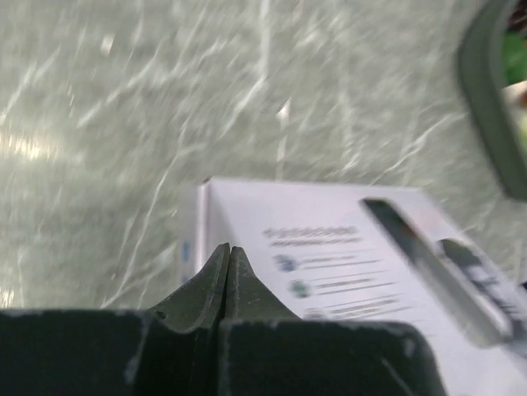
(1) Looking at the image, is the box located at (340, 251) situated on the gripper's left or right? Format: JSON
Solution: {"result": "right"}
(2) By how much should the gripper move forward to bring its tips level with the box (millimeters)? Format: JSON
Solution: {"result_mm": 57}
